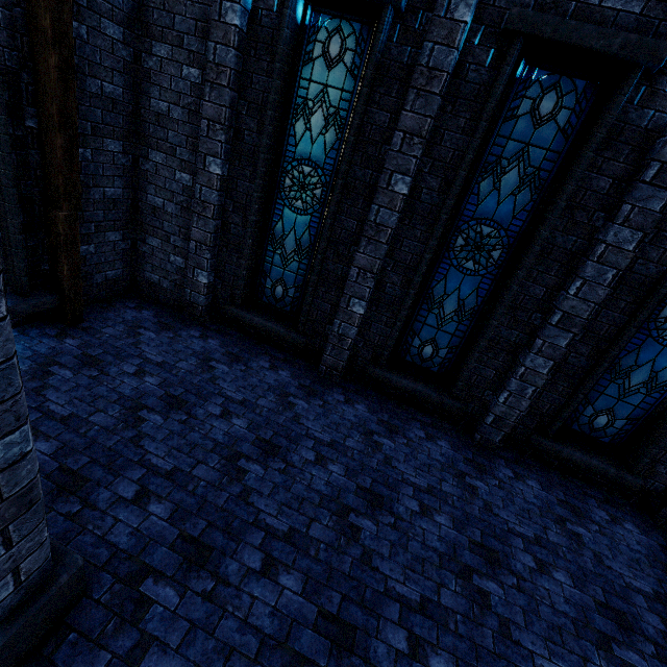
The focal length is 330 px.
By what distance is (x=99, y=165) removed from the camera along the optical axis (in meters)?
5.34

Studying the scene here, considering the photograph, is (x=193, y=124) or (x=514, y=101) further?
(x=193, y=124)

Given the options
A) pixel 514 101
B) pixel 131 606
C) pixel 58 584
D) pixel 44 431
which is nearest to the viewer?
pixel 58 584

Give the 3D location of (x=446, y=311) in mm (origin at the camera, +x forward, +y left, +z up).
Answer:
(5668, -1922, 381)

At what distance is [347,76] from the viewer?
192 inches

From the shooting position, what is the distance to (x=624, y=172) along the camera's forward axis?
4168mm

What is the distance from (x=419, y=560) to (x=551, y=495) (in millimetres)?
2924

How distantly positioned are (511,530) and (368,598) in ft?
7.72

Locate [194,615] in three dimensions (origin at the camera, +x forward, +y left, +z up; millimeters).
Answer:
(2770, 1155, -2341)

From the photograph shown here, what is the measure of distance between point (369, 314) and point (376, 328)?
295mm

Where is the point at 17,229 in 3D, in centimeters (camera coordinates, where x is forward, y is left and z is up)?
(438, 415, 136)

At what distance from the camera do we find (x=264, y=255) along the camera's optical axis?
6.31m

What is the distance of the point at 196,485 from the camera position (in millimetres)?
3754

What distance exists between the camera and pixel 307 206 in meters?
5.73

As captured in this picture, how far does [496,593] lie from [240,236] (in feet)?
20.5

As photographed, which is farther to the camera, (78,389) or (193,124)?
(193,124)

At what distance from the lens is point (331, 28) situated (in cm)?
473

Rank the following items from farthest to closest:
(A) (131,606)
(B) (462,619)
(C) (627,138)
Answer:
(C) (627,138)
(B) (462,619)
(A) (131,606)

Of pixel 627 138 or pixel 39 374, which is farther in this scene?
pixel 39 374

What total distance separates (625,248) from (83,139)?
25.2 ft

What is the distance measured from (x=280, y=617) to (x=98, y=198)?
6.40 meters

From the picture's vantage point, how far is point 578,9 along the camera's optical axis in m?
3.78

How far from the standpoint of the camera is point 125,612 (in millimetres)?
2666
